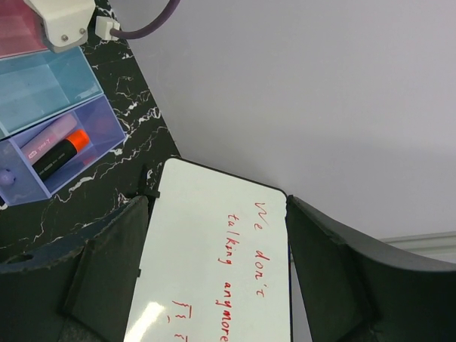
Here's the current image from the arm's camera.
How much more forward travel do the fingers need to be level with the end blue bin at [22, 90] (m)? Looks like 0.250 metres.
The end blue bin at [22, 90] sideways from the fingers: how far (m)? Close to 0.263 metres left.
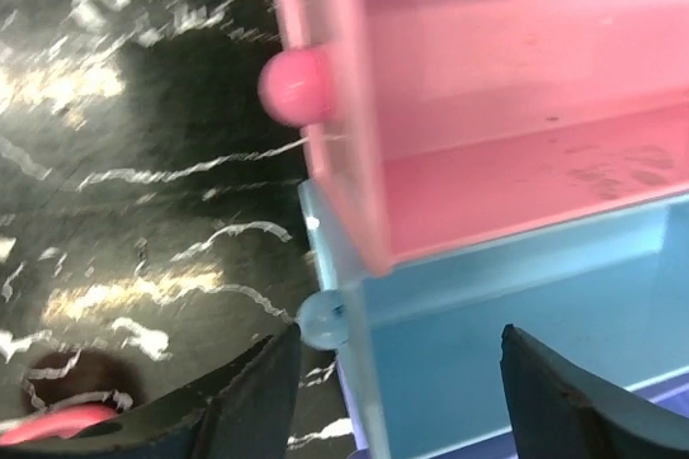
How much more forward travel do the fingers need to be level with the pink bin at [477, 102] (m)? Looks like 0.081 metres.
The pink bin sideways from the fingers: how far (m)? Close to 0.028 metres right.
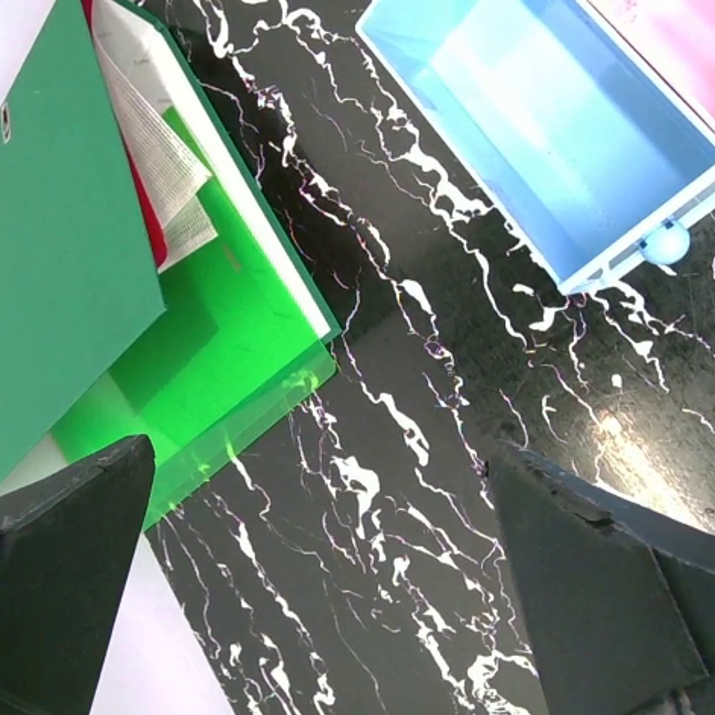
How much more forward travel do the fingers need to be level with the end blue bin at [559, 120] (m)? Looks like 0.213 metres.
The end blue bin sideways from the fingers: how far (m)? Close to 0.120 metres right.
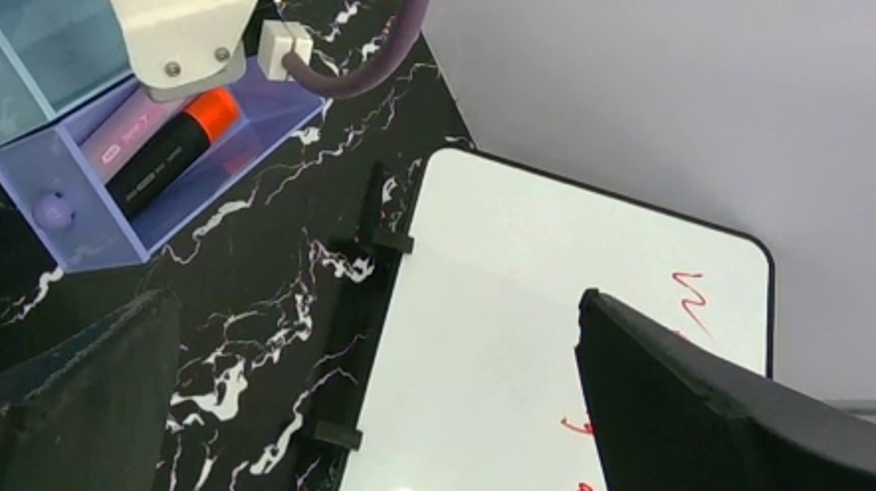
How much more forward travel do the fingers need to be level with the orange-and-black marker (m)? Looks like 0.267 metres.
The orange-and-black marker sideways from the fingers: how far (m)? Close to 0.103 metres left.
